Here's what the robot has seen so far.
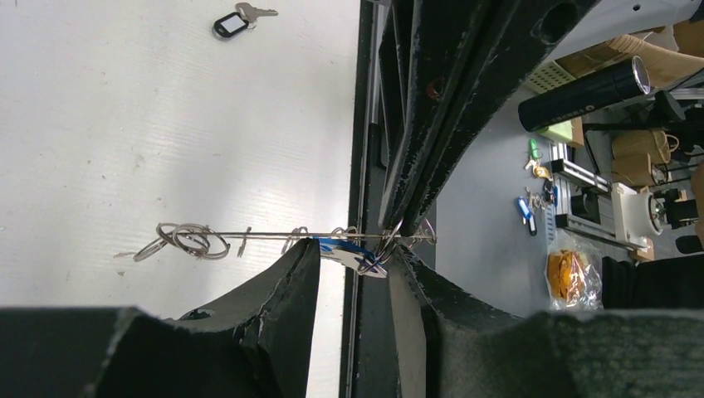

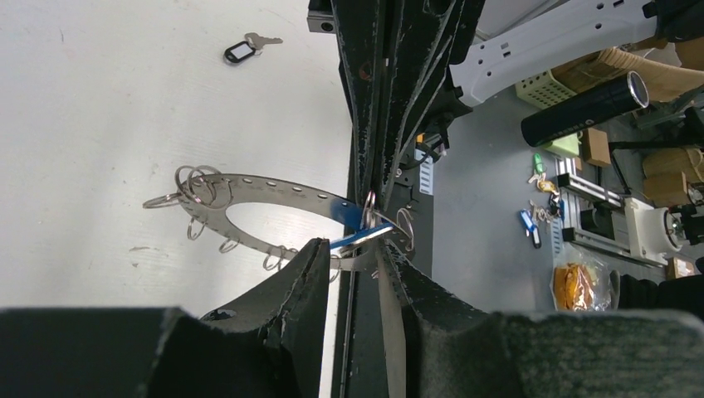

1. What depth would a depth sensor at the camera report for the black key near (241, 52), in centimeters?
46.0
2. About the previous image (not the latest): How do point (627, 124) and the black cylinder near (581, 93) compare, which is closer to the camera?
black cylinder near (581, 93)
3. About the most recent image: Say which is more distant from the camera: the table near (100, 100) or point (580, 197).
point (580, 197)
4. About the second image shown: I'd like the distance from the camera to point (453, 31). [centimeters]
15.5
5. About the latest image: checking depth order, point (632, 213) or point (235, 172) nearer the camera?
point (235, 172)
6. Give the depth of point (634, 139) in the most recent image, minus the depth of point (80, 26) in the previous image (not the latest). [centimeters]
291.6
